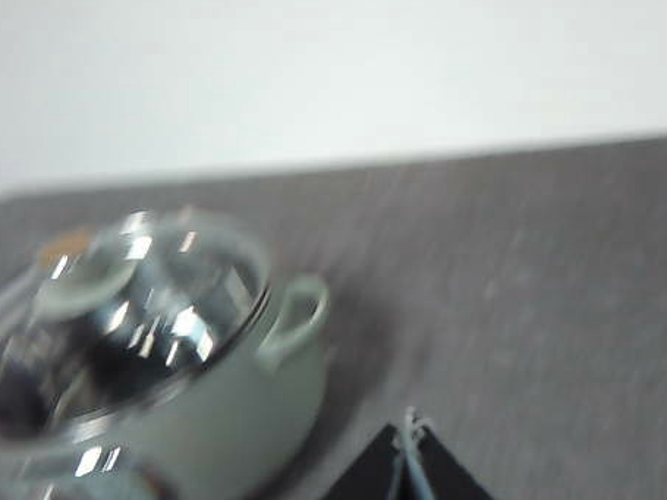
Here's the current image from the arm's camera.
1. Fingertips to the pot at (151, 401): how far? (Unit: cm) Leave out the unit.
29.2
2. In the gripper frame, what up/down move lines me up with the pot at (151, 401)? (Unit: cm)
11.5 down
